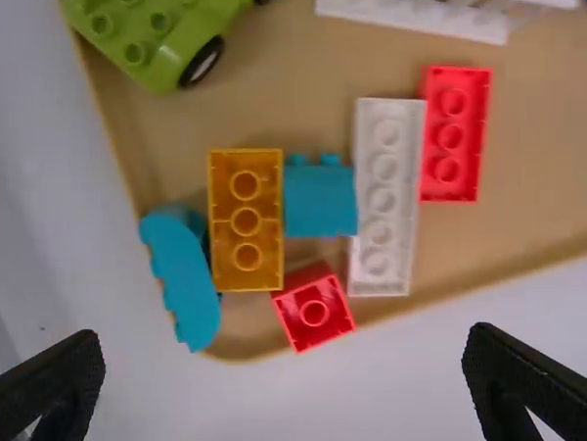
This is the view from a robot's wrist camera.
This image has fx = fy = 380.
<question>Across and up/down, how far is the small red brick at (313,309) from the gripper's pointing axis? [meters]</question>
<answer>0.015 m to the right / 0.053 m down</answer>
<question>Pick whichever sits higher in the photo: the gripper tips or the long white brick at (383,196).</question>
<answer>the long white brick at (383,196)</answer>
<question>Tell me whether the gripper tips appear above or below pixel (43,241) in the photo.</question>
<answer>below</answer>
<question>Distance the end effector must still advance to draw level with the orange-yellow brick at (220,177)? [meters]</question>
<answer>0.088 m</answer>
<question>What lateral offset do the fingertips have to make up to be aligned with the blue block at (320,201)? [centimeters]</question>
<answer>1.6 cm to the right</answer>
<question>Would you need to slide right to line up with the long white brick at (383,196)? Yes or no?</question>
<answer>yes</answer>
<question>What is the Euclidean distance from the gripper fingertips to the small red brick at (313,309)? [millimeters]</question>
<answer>94 mm</answer>
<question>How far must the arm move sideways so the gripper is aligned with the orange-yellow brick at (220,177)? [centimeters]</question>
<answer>2.8 cm to the left</answer>
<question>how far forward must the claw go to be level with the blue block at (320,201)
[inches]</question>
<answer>3.1 in</answer>
